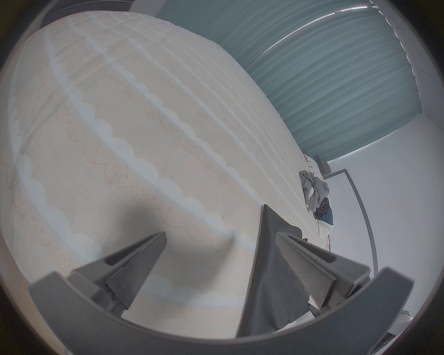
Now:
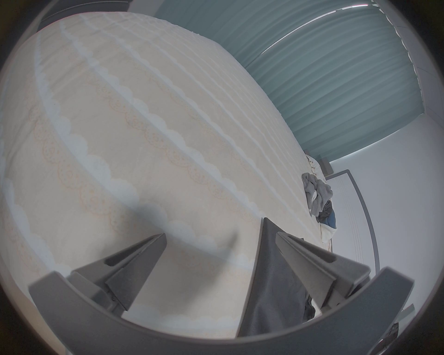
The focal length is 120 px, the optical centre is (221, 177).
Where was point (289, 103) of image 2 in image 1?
[287, 103]
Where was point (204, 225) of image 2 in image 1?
[213, 204]
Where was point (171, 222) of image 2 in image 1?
[185, 198]
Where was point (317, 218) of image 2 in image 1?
[314, 215]
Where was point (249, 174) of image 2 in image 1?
[250, 165]
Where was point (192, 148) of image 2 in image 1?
[201, 139]
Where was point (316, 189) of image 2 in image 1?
[313, 186]
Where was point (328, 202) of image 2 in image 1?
[325, 199]
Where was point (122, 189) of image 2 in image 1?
[144, 167]
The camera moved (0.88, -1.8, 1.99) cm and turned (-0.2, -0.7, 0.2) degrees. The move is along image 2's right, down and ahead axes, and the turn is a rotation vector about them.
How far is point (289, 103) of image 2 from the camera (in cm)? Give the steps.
Same point in image 1: (287, 103)
Lens distortion: too large to triangulate
Depth ≈ 114.2 cm
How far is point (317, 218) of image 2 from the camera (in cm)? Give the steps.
Same point in image 1: (314, 215)
Lens distortion: too large to triangulate
Depth ≈ 54.4 cm
